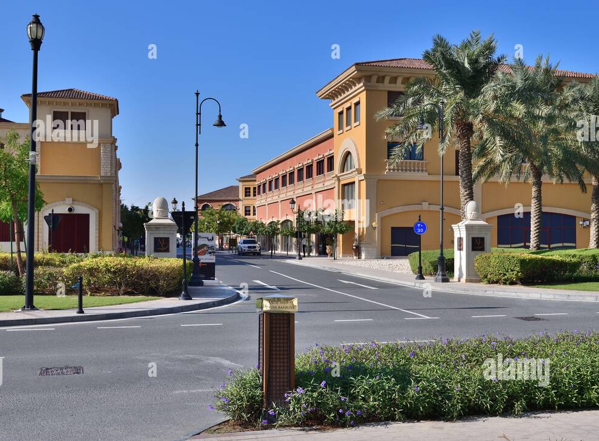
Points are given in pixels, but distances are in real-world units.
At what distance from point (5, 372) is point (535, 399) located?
23.7 ft

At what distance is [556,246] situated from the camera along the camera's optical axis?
2142 inches

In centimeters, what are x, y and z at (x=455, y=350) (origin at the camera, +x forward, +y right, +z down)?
(852, 208, 173)

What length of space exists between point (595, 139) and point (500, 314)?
24.5 metres

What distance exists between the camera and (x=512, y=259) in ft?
83.0

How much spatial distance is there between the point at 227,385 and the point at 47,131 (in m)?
40.8

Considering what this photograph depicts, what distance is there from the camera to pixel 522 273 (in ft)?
82.0

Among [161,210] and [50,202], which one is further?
[50,202]

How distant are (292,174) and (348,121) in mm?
21964

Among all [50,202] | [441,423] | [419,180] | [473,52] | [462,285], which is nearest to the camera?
[441,423]

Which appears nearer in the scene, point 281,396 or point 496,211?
point 281,396

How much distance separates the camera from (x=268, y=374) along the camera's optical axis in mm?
6555

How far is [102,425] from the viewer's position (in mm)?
6742

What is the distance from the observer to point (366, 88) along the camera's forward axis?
167 feet

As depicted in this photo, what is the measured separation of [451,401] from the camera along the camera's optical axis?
21.8 feet

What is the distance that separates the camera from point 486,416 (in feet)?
21.9

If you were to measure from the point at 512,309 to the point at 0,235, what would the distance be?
36453mm

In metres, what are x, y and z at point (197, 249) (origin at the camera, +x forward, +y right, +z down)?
(29.03, -4.49, 1.30)

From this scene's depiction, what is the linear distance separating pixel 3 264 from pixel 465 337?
1744 centimetres

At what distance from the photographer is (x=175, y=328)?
13.9 metres

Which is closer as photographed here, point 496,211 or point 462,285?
point 462,285

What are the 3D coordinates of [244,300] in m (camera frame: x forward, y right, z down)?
(20.71, -1.74, 2.54)

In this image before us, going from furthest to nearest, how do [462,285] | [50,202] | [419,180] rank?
[419,180]
[50,202]
[462,285]
